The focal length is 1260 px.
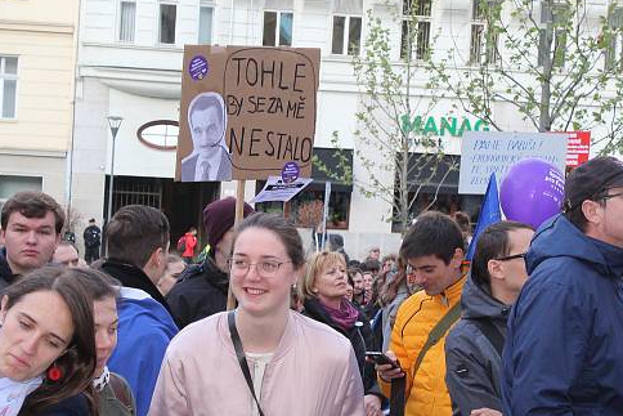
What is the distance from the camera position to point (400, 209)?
31.3 metres

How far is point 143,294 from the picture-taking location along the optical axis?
539 centimetres

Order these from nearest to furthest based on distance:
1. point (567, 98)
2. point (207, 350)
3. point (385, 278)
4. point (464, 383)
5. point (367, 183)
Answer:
point (207, 350) → point (464, 383) → point (385, 278) → point (567, 98) → point (367, 183)

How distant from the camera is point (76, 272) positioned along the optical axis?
12.4 feet

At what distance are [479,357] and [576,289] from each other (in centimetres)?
106

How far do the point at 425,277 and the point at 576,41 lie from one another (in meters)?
12.9

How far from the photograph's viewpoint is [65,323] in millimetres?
3577

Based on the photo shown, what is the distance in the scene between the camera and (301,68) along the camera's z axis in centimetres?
809

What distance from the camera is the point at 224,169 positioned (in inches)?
316

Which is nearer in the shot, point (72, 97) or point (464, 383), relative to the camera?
point (464, 383)

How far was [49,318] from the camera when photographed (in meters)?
3.56

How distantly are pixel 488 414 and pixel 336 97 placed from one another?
28.8 meters

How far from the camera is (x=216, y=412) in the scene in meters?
4.49

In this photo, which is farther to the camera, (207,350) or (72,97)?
(72,97)

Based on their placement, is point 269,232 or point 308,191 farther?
point 308,191

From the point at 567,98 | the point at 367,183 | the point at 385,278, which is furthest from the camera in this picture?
the point at 367,183

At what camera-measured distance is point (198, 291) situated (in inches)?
266

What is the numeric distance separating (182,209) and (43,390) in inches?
1236

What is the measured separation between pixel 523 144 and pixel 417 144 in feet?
74.4

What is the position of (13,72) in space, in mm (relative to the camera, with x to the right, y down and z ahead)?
(-8174, -3707, 34492)

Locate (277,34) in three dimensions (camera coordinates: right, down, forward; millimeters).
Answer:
(-926, -4715, 34136)

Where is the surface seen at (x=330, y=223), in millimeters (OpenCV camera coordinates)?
(503, 416, 34047)

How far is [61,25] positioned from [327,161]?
8.21 metres
